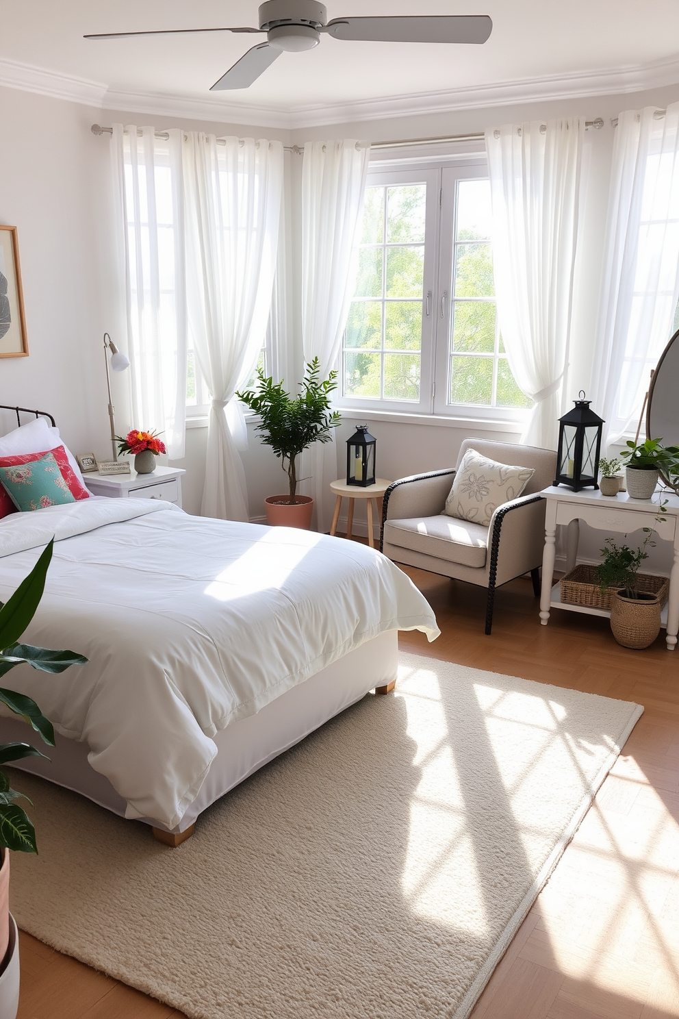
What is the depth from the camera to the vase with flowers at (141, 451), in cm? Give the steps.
Edge pixels: (117, 437), (151, 472)
Actual size parallel to the image plane ~ 27.2 cm
Apparent size = sqrt((151 - 117)**2 + (472 - 437)**2) = 49 px
Focal length ~ 810 px
Distance from the camera = focal length * actual size / apparent size = 810 * 27.2 / 49 = 449.6 cm
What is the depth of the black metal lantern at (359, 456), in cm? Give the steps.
Edge pixels: (361, 425), (360, 486)
Actual size parallel to the image plane ~ 37.9 cm
Apparent size = sqrt((361 - 360)**2 + (486 - 425)**2) = 61 px
Distance from the camera = focal length * actual size / apparent size = 810 * 37.9 / 61 = 503.3 cm
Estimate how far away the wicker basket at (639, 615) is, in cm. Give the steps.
Edge pixels: (635, 590), (635, 649)
Actual size parallel to the image plane ~ 27.1 cm
Apparent size = 649 - 590 = 59 px
Distance from the camera = focal length * actual size / apparent size = 810 * 27.1 / 59 = 372.1 cm
